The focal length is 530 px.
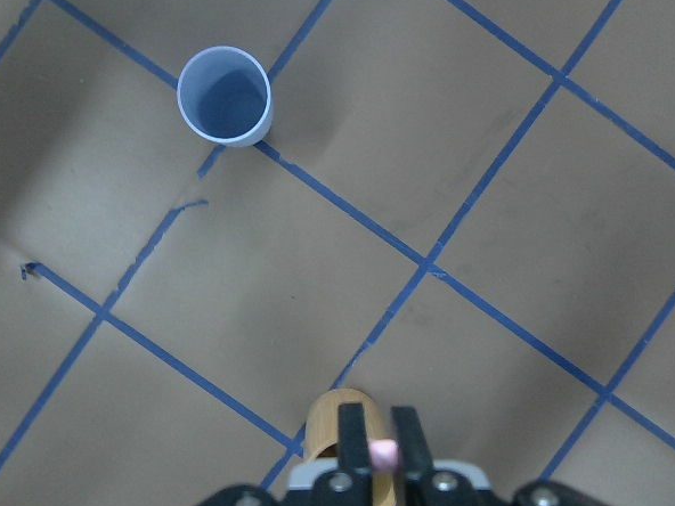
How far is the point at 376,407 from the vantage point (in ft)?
1.794

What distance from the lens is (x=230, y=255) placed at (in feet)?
1.820

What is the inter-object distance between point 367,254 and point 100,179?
11.35 inches

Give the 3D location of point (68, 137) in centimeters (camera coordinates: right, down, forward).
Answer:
(-27.8, -12.0, 54.8)

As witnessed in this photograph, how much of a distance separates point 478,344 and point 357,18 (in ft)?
1.185

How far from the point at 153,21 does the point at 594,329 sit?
56.1 centimetres

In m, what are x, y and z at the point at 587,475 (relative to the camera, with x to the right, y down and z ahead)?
(0.268, 0.239, 0.569)

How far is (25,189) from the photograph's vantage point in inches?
21.67

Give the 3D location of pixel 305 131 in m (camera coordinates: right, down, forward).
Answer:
(-0.034, -0.126, 0.548)

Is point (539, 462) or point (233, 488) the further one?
point (539, 462)

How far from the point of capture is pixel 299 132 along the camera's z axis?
54.8 centimetres

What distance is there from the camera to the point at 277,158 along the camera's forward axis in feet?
1.804

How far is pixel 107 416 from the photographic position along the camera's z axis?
562mm

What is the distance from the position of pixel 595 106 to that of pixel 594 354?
0.261 meters

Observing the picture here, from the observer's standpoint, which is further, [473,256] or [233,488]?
[473,256]

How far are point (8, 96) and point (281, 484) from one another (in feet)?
1.630

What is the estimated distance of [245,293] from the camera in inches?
21.92

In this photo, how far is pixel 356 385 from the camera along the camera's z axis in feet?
1.844

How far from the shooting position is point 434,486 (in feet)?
0.367

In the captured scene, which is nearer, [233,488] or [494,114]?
[233,488]

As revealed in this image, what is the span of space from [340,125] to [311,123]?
3.0 cm
